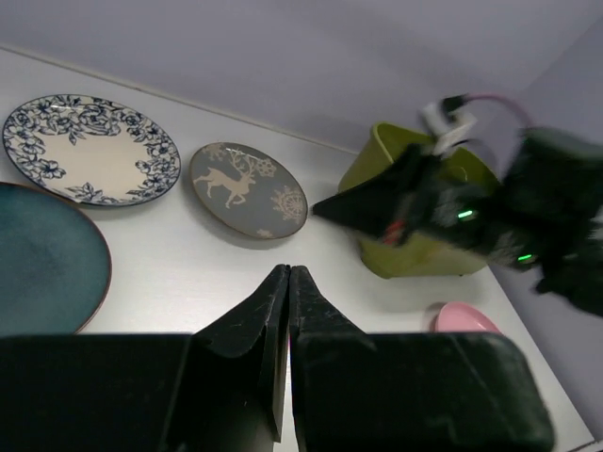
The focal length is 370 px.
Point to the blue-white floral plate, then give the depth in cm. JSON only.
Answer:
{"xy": [89, 149], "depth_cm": 50.8}

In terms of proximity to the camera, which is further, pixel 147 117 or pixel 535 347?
pixel 535 347

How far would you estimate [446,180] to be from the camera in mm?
309

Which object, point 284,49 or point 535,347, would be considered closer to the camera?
point 284,49

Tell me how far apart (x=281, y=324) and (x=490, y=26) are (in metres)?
0.868

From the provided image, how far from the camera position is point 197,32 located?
0.626 m

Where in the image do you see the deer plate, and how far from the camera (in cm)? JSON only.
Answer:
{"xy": [248, 188], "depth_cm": 62.5}

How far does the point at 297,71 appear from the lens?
72.9cm

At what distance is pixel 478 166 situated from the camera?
0.845m

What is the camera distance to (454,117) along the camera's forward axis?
0.968 ft

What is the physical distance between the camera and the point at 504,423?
2.9cm

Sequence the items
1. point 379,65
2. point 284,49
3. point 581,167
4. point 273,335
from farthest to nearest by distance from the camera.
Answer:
point 379,65 > point 284,49 > point 581,167 > point 273,335

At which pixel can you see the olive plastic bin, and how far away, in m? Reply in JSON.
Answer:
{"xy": [376, 155], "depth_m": 0.630}

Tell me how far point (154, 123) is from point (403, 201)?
443mm

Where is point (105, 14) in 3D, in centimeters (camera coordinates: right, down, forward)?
(-31.1, -34.1, 57.3)

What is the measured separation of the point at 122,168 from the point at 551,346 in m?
0.905

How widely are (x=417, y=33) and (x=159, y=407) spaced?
836mm

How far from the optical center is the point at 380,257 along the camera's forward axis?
640 mm

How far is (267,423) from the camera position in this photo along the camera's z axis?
0.276ft

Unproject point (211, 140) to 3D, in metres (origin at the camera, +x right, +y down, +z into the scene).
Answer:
(-0.168, -0.165, 0.669)
